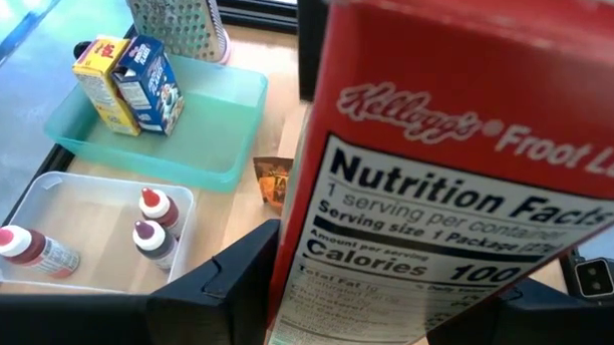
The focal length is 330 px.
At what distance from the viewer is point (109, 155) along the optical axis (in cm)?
42.9

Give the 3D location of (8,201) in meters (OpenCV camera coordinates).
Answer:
(-1.182, 0.113, 1.283)

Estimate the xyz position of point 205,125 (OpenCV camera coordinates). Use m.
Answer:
(-0.161, -0.074, 0.515)

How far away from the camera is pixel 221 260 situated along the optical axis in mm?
74

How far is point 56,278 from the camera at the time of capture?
37.6cm

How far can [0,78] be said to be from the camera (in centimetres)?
159.6

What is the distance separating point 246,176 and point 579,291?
1.567 feet

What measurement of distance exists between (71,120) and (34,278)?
8.39 inches

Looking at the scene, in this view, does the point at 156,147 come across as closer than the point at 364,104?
No

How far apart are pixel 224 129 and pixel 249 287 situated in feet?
1.54

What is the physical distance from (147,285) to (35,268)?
112 mm

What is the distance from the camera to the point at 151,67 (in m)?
0.42

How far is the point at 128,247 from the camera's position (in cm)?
41.1

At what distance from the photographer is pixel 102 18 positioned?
1896 millimetres

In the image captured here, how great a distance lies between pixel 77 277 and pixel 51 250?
58mm

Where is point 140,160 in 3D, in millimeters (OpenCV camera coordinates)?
(-214, -15, 420)

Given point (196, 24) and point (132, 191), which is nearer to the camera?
point (132, 191)

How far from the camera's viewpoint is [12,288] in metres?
0.38

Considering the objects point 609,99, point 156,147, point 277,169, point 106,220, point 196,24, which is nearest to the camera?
point 609,99

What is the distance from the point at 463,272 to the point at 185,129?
512mm

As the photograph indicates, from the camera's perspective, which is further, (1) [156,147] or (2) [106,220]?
(1) [156,147]

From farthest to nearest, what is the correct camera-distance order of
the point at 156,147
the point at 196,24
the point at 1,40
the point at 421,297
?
1. the point at 1,40
2. the point at 196,24
3. the point at 156,147
4. the point at 421,297

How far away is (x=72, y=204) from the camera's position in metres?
0.43
